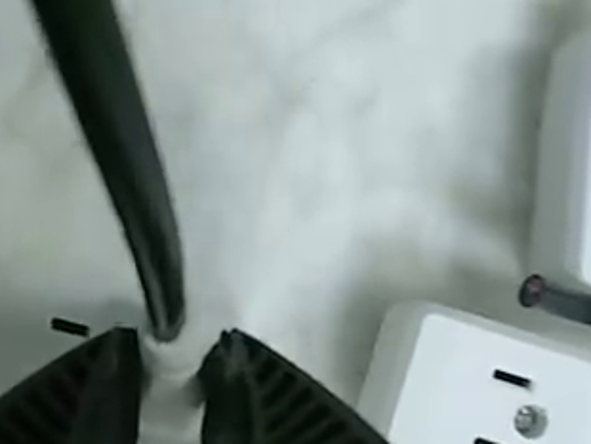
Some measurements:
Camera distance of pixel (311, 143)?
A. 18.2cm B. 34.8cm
A. 18.2cm
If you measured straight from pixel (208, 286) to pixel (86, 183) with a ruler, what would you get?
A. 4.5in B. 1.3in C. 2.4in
B. 1.3in
